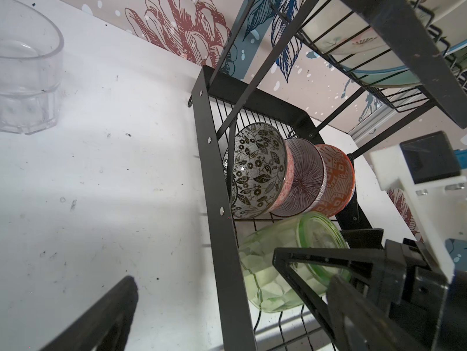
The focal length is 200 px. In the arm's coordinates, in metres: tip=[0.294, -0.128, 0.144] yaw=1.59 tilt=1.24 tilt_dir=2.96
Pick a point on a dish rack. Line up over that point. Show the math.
Dish rack: at (233, 94)
Going straight down, the gripper lands at: (157, 320)
Offset right in the picture ≈ 0.058 m
Offset up in the picture ≈ 0.346 m
Picture right, in the arm's axes = (cos(yaw), sin(yaw)) = (cos(1.59), sin(1.59)) = (-0.019, 1.000)
Picture up, in the arm's axes = (-sin(yaw), cos(yaw)) = (-1.000, -0.019)
Move = offset right · picture right + offset up · picture up = 0.058 · (-0.019, 1.000) + 0.346 · (-1.000, -0.019) = (-0.347, 0.051) m
New position = tip + move = (0.294, -0.128) + (-0.347, 0.051) = (-0.053, -0.077) m
Length of the move = √((-0.347)² + 0.051²) = 0.351 m
Lined up to begin with (within 0.02 m)? 0.351 ≥ 0.02, so no
